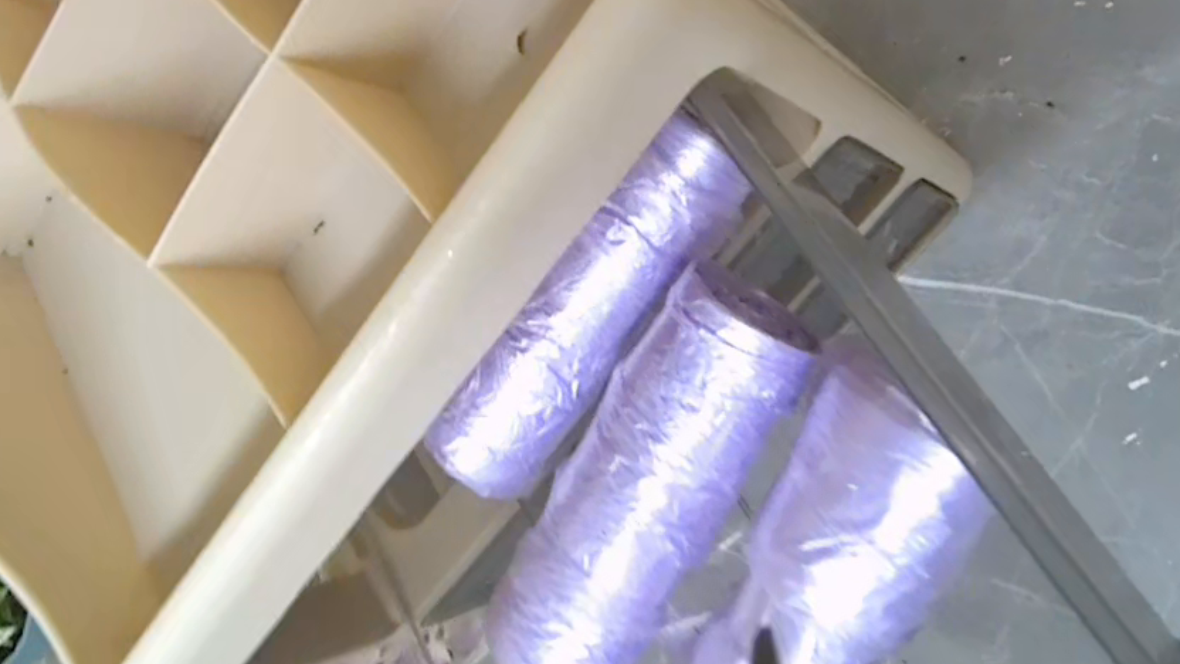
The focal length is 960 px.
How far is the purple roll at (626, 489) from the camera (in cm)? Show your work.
Real size ~ 3.6 cm
Edge pixels: (569, 456), (716, 542)
Size in the image = sqrt((716 - 569)**2 + (542 - 456)**2) = 170 px
Depth = focal length * real size / size in the image = 960 * 3.6 / 170 = 20.3 cm
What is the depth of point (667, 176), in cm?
20.8
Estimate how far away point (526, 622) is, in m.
0.223
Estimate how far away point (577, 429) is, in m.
0.233
